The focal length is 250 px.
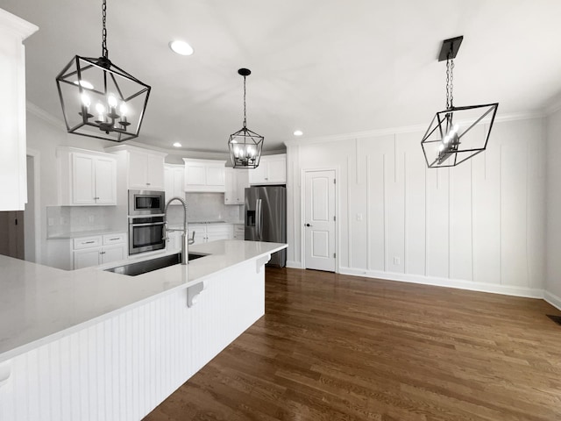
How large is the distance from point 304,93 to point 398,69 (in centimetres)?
98

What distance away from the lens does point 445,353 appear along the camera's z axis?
2.21 meters

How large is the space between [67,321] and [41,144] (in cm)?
415

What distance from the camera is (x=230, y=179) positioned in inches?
237

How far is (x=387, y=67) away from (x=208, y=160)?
14.6ft

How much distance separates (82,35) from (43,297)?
197 centimetres

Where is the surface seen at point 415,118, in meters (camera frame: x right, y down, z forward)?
(2.01, -1.37, 3.72)

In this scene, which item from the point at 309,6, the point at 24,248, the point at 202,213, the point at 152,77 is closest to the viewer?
the point at 309,6

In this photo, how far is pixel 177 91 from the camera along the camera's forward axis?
9.27ft

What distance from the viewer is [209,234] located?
18.5 ft

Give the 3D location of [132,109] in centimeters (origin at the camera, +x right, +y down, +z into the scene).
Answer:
(-197, -135, 333)

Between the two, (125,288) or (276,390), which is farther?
(276,390)

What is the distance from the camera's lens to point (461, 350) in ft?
7.45

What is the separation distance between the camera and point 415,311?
3.05 meters

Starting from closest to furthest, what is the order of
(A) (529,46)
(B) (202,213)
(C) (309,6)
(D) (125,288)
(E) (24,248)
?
1. (D) (125,288)
2. (C) (309,6)
3. (A) (529,46)
4. (E) (24,248)
5. (B) (202,213)

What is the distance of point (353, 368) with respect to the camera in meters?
2.02

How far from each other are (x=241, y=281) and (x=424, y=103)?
3101 mm

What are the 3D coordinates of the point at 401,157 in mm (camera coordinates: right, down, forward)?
(2044, -893, 4191)

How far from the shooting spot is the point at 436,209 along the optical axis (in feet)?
13.0

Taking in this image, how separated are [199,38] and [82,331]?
2.08 metres

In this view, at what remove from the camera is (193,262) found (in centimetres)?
186

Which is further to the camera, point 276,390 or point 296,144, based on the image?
point 296,144
